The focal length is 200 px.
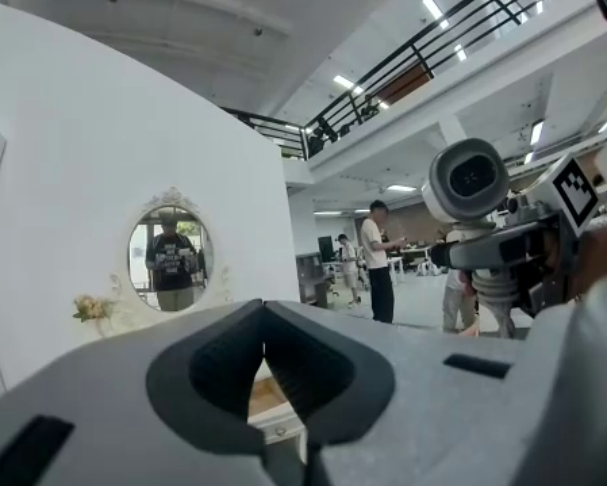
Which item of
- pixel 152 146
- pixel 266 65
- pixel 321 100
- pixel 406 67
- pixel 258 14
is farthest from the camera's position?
pixel 321 100

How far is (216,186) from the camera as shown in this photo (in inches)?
43.34

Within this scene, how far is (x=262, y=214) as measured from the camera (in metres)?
1.30

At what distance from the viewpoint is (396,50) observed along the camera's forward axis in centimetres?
208.0

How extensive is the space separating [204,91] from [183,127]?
513.3 cm

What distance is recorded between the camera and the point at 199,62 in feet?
10.72

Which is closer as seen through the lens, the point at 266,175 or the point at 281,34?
the point at 266,175

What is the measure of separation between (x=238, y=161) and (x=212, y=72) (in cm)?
478.2

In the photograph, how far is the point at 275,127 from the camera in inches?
144.41

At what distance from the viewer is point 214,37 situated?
2.73 metres

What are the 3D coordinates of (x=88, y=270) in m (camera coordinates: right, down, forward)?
(-0.974, 0.183, 0.641)

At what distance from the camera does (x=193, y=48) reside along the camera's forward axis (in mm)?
2827

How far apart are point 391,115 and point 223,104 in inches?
196.88

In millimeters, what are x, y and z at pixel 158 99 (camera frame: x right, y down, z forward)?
(-891, -894, 871)

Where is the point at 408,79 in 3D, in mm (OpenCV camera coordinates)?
(1635, -2198, 2270)

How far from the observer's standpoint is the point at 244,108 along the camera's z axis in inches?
202.30

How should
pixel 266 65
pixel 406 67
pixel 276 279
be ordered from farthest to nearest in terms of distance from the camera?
pixel 266 65 → pixel 406 67 → pixel 276 279

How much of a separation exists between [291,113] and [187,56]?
3306mm

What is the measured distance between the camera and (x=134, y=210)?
0.79m

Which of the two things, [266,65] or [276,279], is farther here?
[266,65]

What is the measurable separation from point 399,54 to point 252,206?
9.903 feet

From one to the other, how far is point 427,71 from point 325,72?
3491mm

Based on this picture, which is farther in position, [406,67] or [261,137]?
[406,67]
